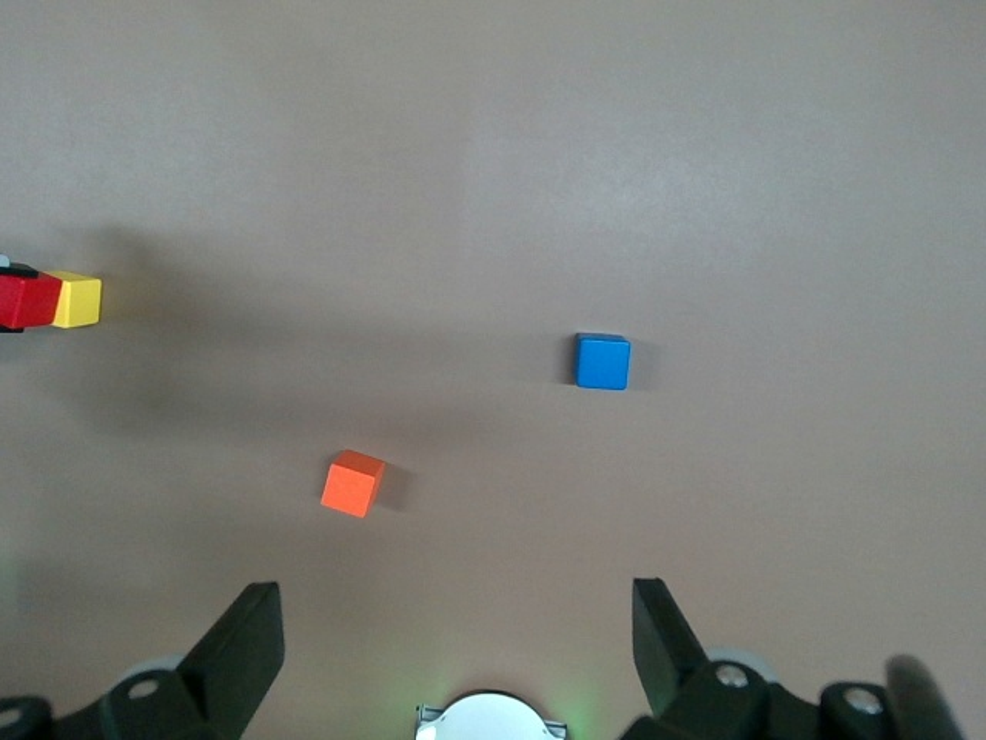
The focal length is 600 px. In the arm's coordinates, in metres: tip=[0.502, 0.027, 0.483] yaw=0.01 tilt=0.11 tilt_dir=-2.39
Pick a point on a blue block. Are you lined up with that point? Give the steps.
Blue block: at (601, 353)
Where the gripper would land: (519, 341)
Error right in the image ~ 0.083 m
Error up in the image ~ -0.005 m
Image right, in the arm's axes = (cos(yaw), sin(yaw)) = (cos(0.01), sin(0.01)) = (1.000, 0.010)
Image up, in the arm's axes = (-sin(yaw), cos(yaw)) = (-0.010, 1.000)
Move = error right * image right + error up * image up = 0.083 * (1.000, 0.010) + (-0.005) * (-0.010, 1.000) = (0.083, -0.004) m
New position = tip + move = (0.502, 0.027) + (0.083, -0.004) = (0.585, 0.023) m
Distance to move = sqrt(0.083**2 + (-0.004)**2) = 0.083 m
Lined up (within 0.02 m)? 0.083 >= 0.02, so no
